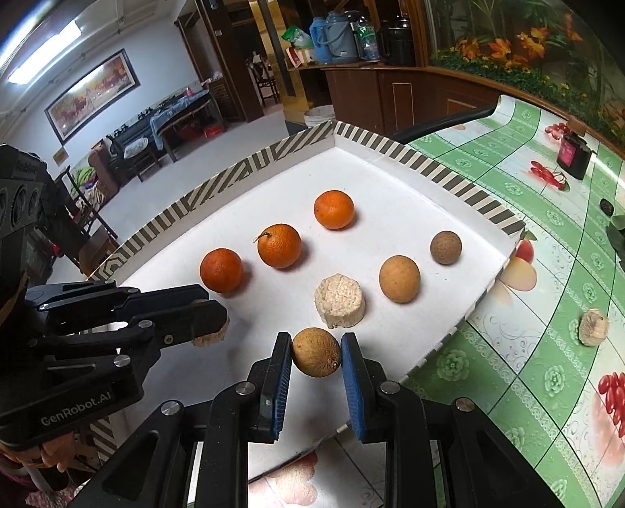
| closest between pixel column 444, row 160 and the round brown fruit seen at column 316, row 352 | the round brown fruit seen at column 316, row 352 |
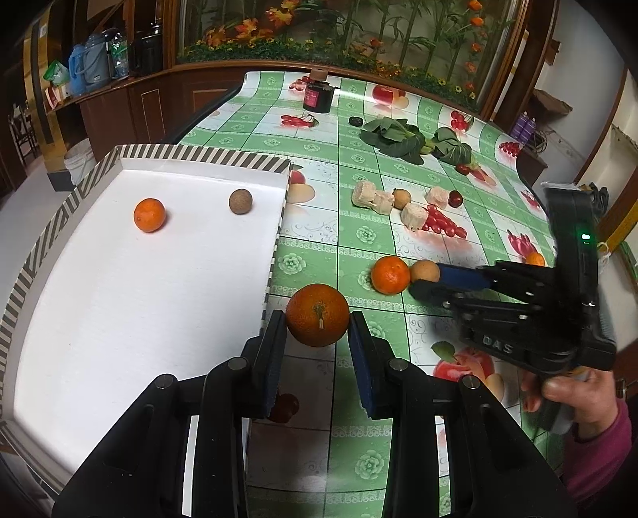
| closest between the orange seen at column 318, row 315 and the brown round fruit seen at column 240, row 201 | the orange |
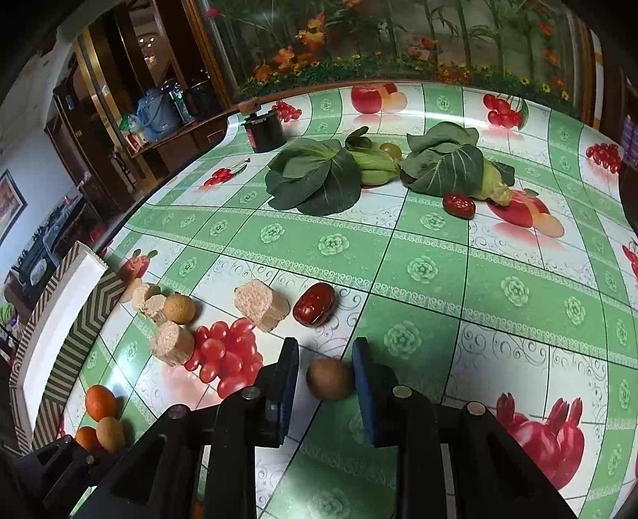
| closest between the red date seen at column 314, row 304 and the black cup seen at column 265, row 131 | the red date |
